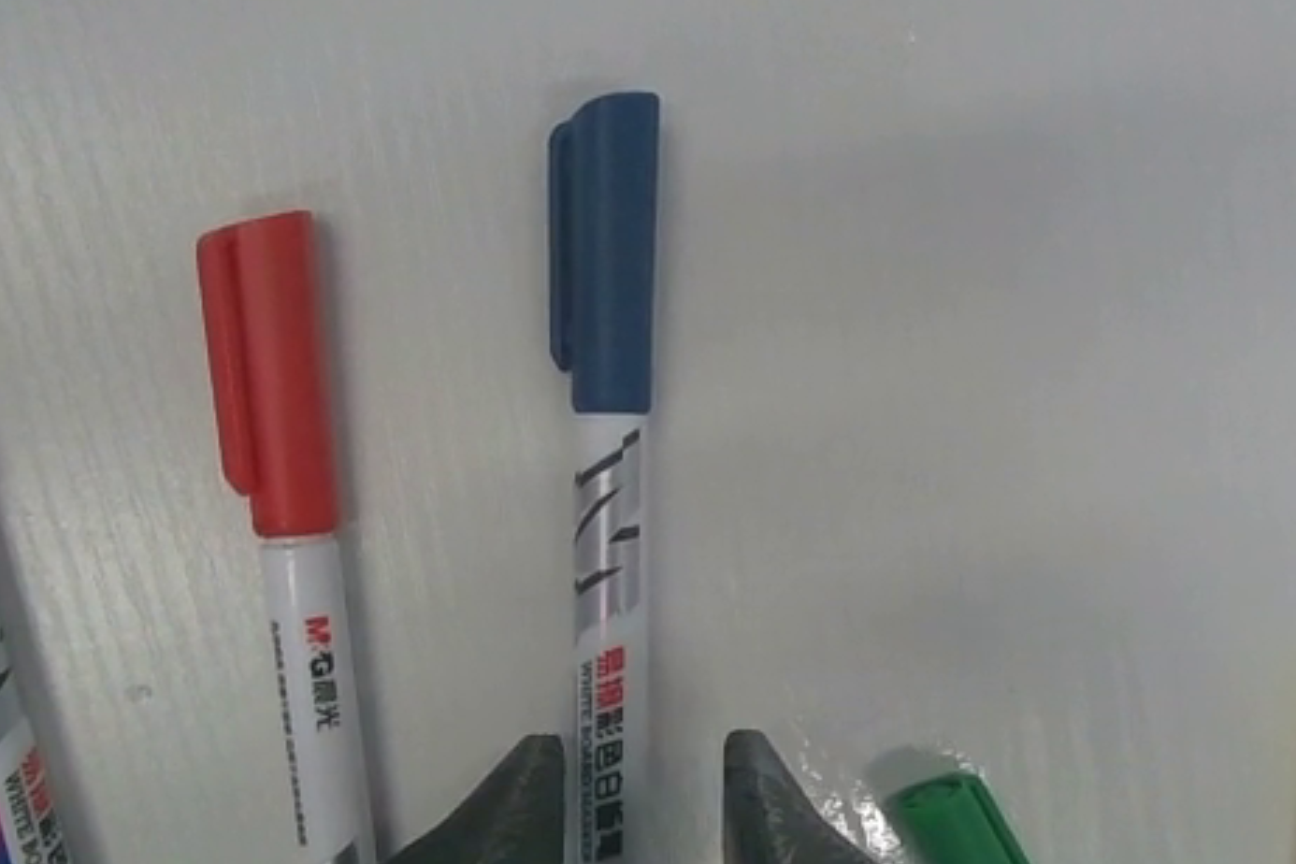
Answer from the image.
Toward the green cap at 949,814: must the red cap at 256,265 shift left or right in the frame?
Right.
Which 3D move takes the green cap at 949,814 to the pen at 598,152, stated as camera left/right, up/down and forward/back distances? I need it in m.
0.050 metres left / 0.090 metres up / 0.021 metres back.
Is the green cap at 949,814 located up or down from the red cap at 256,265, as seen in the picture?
Down.
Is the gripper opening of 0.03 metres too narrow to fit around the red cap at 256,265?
No.
